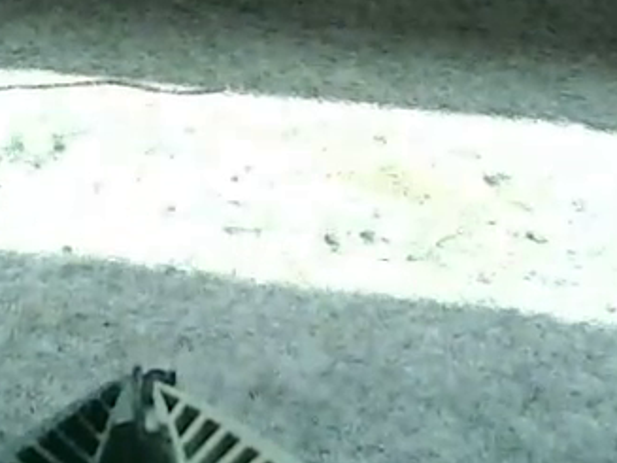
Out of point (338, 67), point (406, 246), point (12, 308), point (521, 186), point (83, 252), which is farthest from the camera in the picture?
point (338, 67)

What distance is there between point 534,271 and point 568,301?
1.5cm

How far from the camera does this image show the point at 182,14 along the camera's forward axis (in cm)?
37.5

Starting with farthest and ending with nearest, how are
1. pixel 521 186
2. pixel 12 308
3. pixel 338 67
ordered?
1. pixel 338 67
2. pixel 521 186
3. pixel 12 308

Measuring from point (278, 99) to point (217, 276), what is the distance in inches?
3.95

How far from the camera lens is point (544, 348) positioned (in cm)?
27.3

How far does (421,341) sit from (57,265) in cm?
11.5

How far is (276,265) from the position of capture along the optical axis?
277mm

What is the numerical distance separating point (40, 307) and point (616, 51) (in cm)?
28.8

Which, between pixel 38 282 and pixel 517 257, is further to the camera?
pixel 517 257

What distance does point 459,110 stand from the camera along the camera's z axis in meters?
0.356

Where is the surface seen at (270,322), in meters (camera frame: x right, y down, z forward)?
(-0.011, 0.028, 0.260)

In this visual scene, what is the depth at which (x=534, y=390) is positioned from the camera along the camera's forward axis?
0.259 meters

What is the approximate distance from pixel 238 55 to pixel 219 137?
0.056 metres

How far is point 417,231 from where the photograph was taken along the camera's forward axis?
0.301 m

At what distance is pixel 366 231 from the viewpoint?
0.296 m

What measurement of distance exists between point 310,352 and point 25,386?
3.28 inches

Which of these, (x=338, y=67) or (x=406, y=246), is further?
(x=338, y=67)

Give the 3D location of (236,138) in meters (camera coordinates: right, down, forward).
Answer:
(-0.027, -0.035, 0.320)

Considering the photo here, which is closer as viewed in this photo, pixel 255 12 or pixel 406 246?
pixel 406 246

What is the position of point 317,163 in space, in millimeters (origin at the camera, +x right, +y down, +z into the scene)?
(3, -25, 318)

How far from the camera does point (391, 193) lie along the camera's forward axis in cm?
31.3

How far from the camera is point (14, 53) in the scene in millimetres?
334
